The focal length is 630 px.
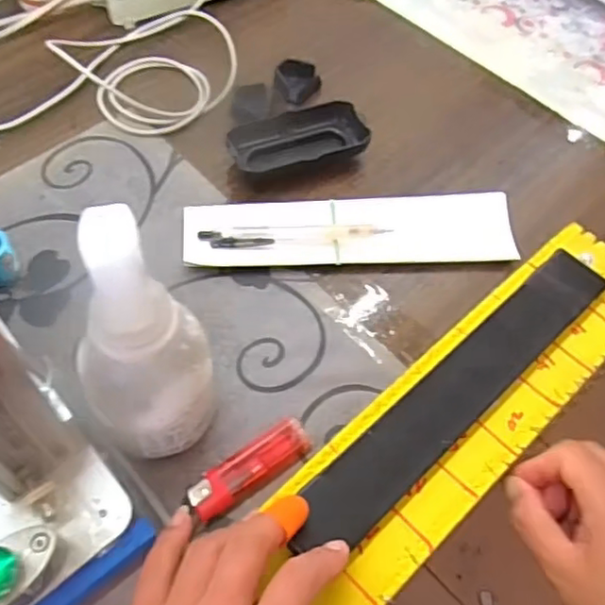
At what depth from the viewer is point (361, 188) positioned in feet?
1.642

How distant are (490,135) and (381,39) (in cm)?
14.8

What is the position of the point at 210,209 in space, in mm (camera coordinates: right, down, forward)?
(-70, -71, 474)

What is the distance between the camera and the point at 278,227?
464 millimetres

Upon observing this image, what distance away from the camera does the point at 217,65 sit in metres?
0.553

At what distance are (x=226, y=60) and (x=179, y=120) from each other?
78mm

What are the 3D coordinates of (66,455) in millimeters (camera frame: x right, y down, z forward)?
(-131, 85, 350)

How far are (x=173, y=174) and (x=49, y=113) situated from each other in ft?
0.418

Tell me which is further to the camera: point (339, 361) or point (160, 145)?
point (160, 145)

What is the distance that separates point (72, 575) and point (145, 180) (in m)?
0.286

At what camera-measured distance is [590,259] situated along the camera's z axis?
1.496ft

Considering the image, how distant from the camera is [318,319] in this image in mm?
433

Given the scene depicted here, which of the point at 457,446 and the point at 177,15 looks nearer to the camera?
the point at 457,446

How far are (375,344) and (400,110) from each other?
23.2 cm

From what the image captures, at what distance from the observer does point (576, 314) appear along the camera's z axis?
16.88 inches

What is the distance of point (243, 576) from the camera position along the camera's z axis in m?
0.290

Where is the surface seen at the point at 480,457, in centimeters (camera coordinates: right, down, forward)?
(10.5, 9.1, 38.1)

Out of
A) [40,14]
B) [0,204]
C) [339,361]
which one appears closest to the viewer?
[339,361]

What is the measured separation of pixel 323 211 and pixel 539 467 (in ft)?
0.743

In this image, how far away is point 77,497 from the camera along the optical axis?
342 mm

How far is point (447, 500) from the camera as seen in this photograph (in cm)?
36.6

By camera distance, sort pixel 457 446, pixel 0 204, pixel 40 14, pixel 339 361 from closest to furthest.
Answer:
pixel 457 446, pixel 339 361, pixel 0 204, pixel 40 14

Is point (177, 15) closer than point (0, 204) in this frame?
No
